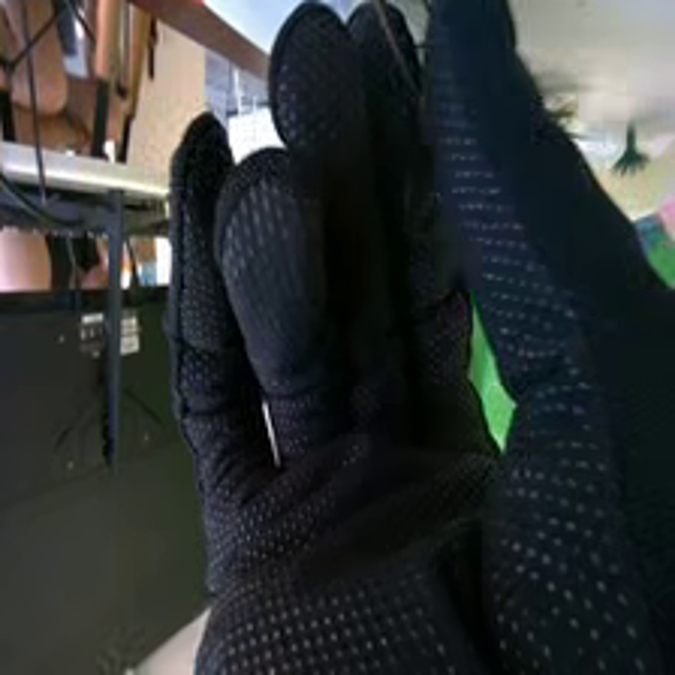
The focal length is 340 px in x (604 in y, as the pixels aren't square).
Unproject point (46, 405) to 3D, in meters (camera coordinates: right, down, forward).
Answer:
(-0.420, 0.057, 0.481)

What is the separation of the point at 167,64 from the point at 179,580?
226.4 cm

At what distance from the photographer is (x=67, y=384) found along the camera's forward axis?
1.632 ft

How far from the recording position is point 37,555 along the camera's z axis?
0.480 metres

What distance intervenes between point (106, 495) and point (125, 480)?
0.027m

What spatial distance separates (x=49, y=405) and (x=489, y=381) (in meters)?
0.906

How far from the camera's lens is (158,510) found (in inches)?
23.55

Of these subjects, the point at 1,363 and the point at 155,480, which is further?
the point at 155,480

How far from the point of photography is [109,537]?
0.542 m

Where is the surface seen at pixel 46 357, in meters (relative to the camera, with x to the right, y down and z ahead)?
(-0.419, 0.018, 0.480)

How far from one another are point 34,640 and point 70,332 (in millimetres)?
249

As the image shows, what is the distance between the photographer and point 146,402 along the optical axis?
0.576 metres

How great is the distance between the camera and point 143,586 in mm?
583

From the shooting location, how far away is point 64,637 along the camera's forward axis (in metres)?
0.505

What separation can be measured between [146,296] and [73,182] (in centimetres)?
18.9

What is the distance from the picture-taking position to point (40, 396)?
477 millimetres

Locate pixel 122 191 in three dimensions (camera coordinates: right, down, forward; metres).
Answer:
(-0.285, -0.105, 0.441)

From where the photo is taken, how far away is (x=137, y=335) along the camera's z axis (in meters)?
0.562

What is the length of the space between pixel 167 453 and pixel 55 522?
0.159 m
